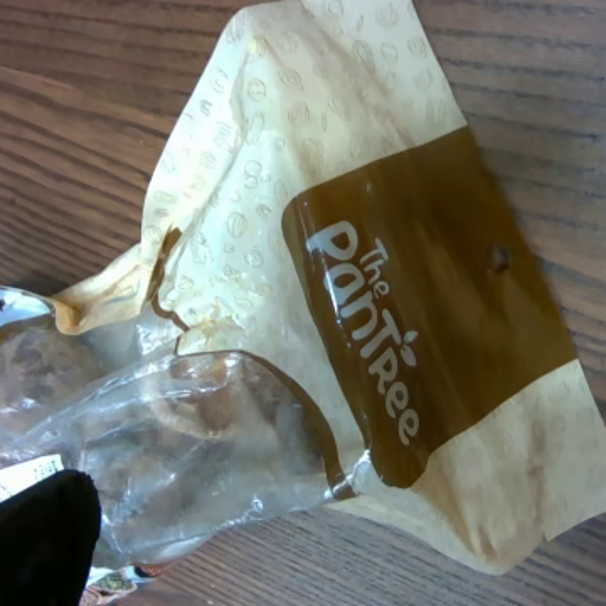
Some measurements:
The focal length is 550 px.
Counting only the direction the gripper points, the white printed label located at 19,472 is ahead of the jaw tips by 57 millimeters.
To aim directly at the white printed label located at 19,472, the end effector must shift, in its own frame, down.
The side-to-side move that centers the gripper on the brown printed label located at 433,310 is 16 millimeters to the right.
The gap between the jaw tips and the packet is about 41 millimeters.
